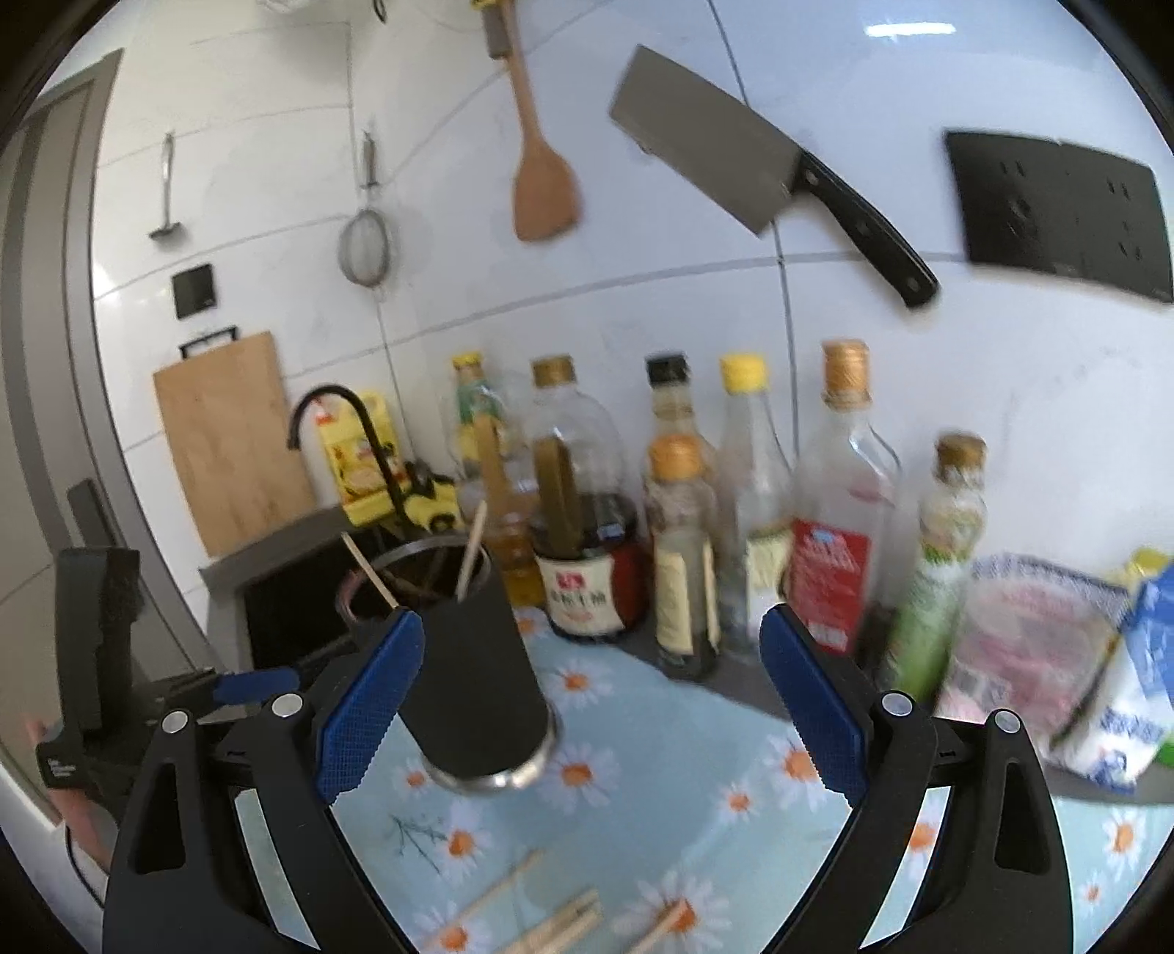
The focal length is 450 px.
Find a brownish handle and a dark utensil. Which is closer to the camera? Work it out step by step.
Brownish handle: at (552, 461), depth ≈ 34.3 cm
Dark utensil: at (706, 133), depth ≈ 24.7 cm
Compare the depths: 24.7 < 34.3
Closer: dark utensil
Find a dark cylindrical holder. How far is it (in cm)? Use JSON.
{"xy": [478, 717], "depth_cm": 25.4}
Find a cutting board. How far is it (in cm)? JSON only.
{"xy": [221, 402], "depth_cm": 60.3}
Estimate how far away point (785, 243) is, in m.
0.26
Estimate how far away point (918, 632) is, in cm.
23.1
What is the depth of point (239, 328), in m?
0.61
